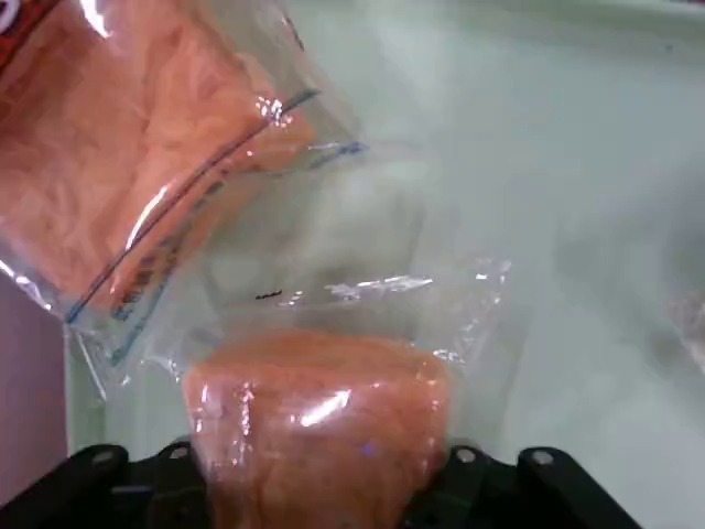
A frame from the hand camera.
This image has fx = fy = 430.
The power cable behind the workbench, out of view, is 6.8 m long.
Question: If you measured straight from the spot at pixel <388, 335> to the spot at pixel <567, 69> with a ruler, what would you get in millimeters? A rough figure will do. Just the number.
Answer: 104

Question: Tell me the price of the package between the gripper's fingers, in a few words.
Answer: Can't tell from the photo.

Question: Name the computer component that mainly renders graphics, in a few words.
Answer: The graphics processing unit (GPU).

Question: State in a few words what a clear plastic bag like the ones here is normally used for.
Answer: Holding and protecting goods.

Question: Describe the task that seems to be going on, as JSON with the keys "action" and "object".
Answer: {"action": "grasping", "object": "clear plastic bag with orange contents"}

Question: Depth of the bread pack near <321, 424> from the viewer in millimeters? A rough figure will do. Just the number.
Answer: 99

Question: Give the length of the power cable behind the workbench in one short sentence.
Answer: The power cable is 6.8 m long.

